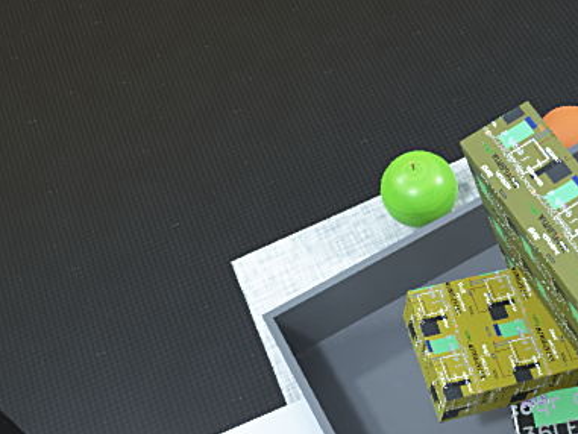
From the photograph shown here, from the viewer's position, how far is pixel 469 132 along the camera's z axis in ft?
7.200

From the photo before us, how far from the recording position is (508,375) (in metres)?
0.891

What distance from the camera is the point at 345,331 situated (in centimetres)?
107.3

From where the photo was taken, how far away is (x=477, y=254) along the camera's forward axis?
1081 millimetres

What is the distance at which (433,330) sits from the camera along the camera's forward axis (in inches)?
35.84

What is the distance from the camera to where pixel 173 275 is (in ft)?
7.153

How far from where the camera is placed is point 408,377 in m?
1.035
